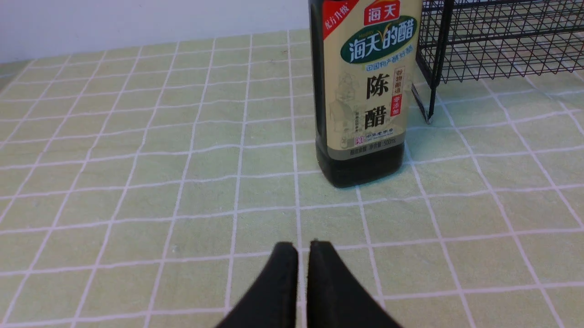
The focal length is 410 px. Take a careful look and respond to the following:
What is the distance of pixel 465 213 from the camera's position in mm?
301

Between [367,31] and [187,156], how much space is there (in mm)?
202

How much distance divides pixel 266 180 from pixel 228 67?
202 mm

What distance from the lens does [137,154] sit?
37.7cm

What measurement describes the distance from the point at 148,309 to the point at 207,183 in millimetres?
113

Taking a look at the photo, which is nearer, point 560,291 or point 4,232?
point 560,291

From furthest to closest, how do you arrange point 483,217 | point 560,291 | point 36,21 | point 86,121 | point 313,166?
point 36,21
point 86,121
point 313,166
point 483,217
point 560,291

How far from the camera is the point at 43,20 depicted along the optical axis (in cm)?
51.5

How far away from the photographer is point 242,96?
0.44 meters

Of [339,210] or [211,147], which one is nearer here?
[339,210]

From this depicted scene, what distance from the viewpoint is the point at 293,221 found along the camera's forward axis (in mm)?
306

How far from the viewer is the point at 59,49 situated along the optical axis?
54.1 cm

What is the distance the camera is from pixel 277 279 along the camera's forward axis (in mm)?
91

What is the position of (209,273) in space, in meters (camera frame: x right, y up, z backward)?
(-0.057, -0.070, -0.278)

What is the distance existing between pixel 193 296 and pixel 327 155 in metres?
0.14

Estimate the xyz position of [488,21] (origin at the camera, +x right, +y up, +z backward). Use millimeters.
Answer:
(244, 186, -521)

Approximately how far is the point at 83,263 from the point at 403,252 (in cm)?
22.2

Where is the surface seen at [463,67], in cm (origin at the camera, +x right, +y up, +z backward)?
(18.2, 11.0, -44.5)

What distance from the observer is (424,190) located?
0.32 m

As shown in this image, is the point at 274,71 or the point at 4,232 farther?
the point at 274,71

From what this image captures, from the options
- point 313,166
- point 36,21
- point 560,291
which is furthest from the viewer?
point 36,21

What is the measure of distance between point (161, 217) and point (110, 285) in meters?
0.06

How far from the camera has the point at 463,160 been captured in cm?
34.2
